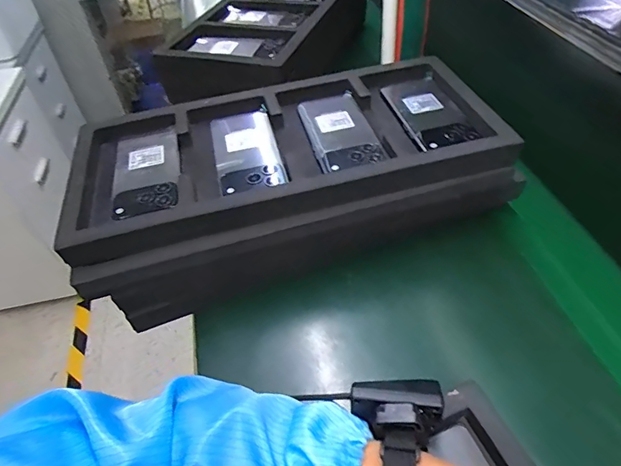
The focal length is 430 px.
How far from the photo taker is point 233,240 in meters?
0.447

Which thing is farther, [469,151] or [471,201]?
[471,201]

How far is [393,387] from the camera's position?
334 millimetres

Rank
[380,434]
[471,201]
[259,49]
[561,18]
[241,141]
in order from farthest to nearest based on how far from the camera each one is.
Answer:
1. [561,18]
2. [259,49]
3. [241,141]
4. [471,201]
5. [380,434]

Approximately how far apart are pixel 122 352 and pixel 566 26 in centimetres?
159.4

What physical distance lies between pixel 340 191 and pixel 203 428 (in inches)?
10.00

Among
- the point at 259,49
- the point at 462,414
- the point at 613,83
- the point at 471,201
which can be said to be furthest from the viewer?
the point at 613,83

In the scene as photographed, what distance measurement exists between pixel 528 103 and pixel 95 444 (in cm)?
150.9

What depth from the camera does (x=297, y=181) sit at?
0.449m

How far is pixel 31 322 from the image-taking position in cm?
150.5

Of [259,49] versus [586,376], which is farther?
[259,49]

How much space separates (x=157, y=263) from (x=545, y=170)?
141.2 centimetres

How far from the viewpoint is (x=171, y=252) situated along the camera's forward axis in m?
0.443

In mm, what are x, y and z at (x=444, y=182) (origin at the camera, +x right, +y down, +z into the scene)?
(142, -53, 456)

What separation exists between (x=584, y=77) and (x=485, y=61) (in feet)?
0.933

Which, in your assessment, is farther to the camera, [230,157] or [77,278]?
[230,157]

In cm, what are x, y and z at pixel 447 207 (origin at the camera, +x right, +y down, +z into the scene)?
(15.4, -2.9, 48.9)

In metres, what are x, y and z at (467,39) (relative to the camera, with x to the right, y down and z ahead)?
(0.486, -0.600, 1.344)

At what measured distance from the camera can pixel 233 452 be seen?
0.959ft

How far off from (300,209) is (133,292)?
19.2 centimetres

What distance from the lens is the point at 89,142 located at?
0.554 metres

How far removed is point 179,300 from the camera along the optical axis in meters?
0.474
